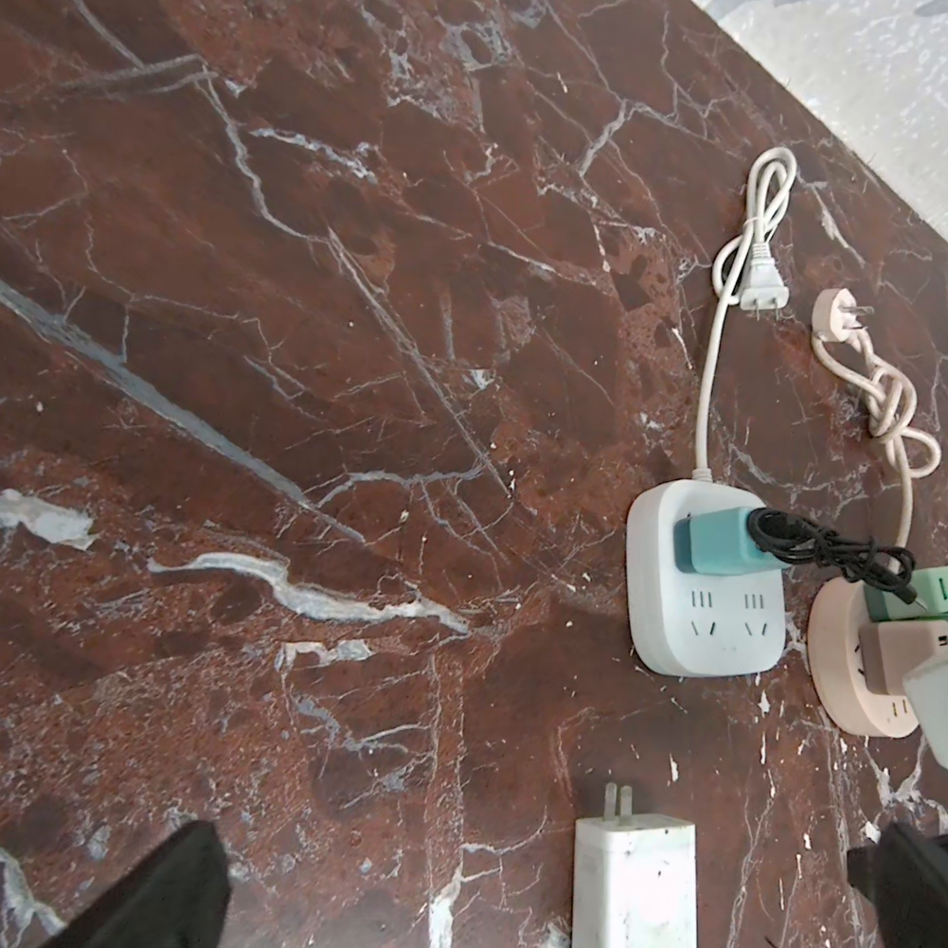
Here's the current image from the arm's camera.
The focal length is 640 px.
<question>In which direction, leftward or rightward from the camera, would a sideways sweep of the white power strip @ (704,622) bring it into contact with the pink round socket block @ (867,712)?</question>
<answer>rightward</answer>
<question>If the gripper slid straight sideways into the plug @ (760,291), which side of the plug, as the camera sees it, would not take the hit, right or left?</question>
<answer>right</answer>
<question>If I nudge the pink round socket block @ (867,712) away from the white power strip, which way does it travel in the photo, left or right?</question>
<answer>right</answer>
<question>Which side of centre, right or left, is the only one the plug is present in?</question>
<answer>right</answer>
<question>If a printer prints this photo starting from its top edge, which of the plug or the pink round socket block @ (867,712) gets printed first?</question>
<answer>the plug</answer>
